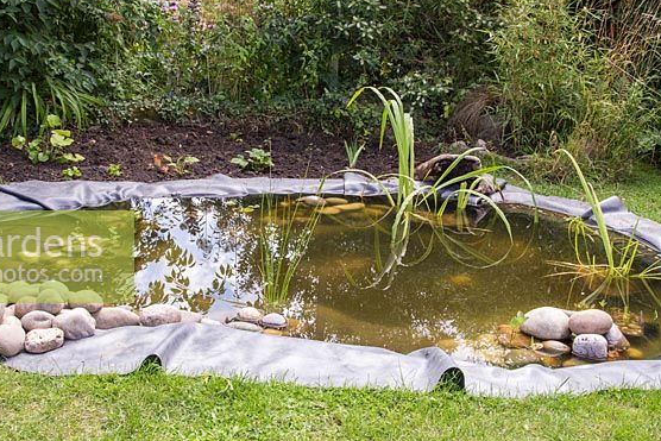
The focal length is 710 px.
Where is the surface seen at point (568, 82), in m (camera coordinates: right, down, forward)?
(1.67, -0.97, 4.93)

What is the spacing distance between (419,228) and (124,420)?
91.3 inches

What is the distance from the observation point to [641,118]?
193 inches

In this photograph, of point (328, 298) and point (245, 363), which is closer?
point (245, 363)

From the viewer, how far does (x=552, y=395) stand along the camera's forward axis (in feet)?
6.95

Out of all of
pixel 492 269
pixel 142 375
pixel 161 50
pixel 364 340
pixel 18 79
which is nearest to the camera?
pixel 142 375

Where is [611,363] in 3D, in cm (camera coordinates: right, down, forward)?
(93, 47, 236)

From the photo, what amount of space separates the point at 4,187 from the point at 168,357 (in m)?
2.11

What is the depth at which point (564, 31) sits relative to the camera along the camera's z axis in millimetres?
5067

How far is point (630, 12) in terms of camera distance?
16.7ft

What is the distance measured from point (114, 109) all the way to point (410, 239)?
250cm

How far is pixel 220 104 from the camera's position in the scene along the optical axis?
17.7 ft

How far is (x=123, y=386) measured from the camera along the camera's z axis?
6.67ft

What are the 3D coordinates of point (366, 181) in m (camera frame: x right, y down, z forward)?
(0.23, -0.25, 4.54)

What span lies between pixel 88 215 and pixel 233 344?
1796 millimetres

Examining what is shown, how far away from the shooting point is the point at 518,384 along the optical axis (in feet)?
7.16

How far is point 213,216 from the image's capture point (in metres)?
3.94

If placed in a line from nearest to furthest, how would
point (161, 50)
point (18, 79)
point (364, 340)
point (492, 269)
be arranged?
point (364, 340) → point (492, 269) → point (18, 79) → point (161, 50)

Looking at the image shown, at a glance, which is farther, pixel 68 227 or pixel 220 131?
pixel 220 131

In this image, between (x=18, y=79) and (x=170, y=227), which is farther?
(x=18, y=79)

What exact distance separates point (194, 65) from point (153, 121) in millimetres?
633

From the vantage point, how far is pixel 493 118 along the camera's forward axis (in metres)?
5.30

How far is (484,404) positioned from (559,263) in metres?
1.59
